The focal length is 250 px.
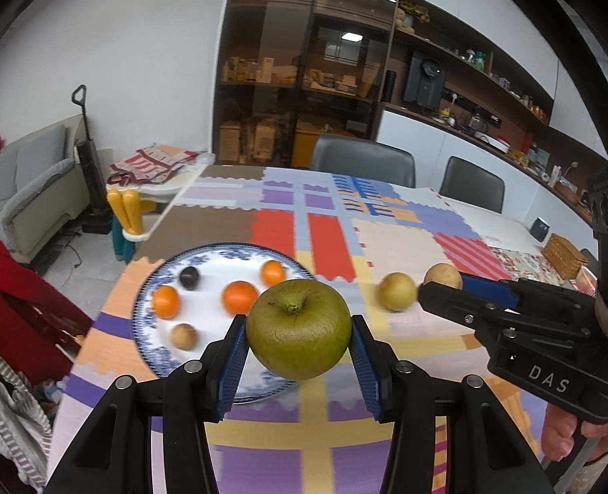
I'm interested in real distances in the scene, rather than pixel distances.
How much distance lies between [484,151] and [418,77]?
61.4 cm

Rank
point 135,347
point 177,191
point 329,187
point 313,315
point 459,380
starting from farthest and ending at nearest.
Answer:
point 177,191
point 329,187
point 459,380
point 135,347
point 313,315

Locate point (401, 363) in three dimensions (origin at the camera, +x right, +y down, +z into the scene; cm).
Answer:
(3.6, 4.2, 7.7)

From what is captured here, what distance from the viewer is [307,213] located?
0.467 meters

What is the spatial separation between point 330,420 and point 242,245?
245 millimetres

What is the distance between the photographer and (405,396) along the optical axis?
6.3 centimetres

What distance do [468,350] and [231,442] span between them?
0.297 meters

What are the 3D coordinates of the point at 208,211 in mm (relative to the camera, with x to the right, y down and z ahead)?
(-174, -66, 423)

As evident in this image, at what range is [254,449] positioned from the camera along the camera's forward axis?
0.145m

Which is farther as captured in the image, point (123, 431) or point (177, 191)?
point (177, 191)

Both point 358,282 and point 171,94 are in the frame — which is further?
point 171,94

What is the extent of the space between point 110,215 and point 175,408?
6.461 feet

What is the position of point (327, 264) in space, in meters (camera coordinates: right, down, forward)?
(0.034, 0.025, 0.350)

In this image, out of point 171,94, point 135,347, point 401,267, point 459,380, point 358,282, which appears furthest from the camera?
point 171,94

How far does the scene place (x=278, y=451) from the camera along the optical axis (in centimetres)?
14.7

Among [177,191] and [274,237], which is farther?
[177,191]

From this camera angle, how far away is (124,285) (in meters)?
0.247

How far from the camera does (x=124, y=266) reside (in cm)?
118.7

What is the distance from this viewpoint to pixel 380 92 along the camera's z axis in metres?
1.055

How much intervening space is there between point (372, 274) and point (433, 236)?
0.232 m

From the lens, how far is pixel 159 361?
0.584 ft

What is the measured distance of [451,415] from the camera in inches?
2.33

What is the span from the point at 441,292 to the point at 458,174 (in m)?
1.001
